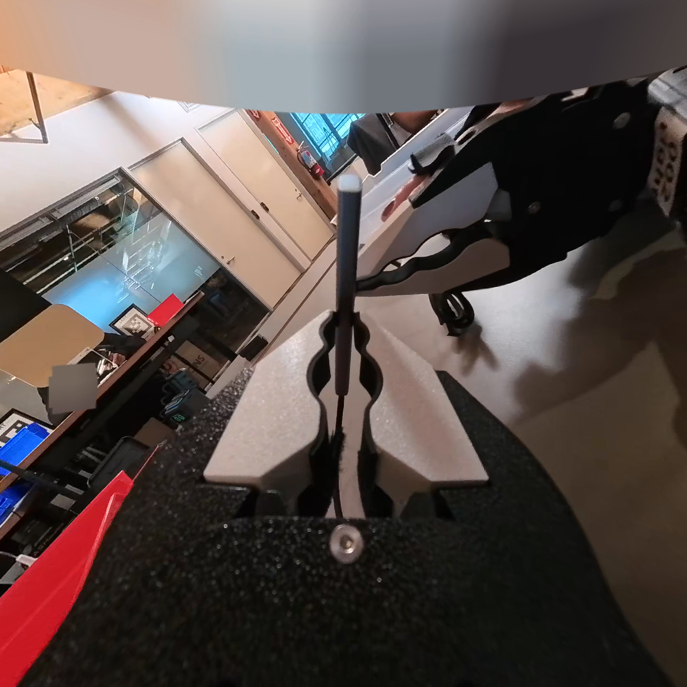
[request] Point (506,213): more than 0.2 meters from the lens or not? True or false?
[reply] false
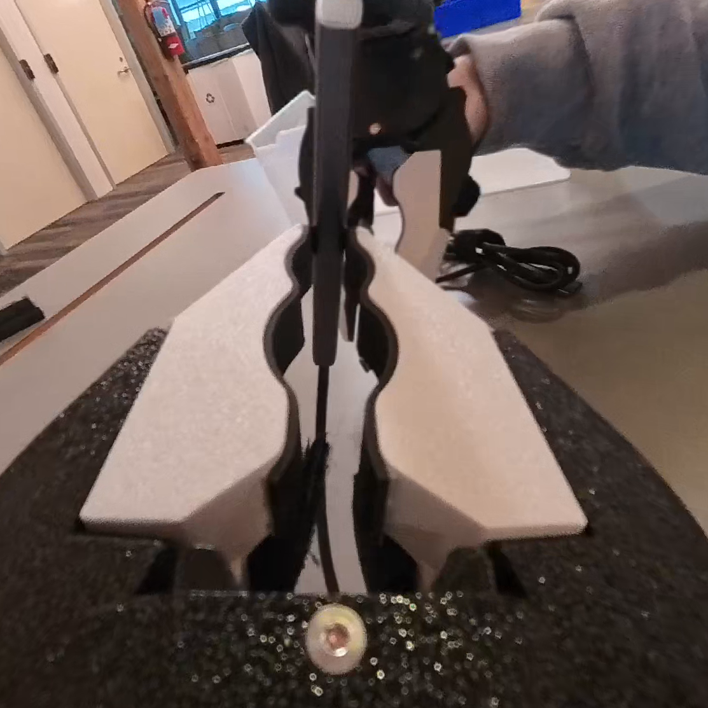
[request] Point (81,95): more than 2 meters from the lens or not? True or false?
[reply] true
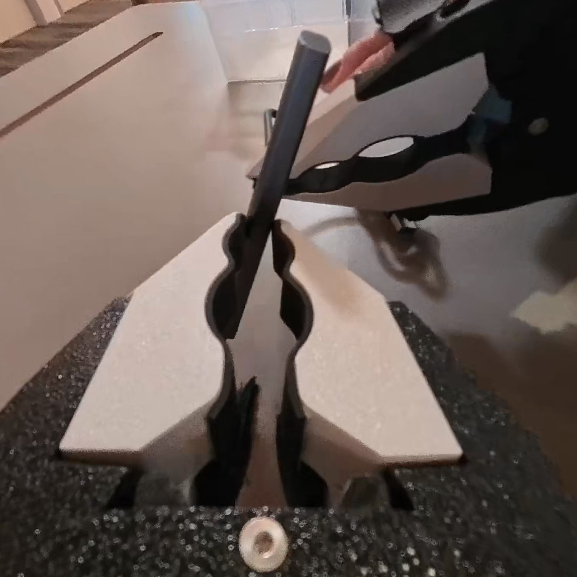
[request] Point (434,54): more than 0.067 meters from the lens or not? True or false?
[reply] true
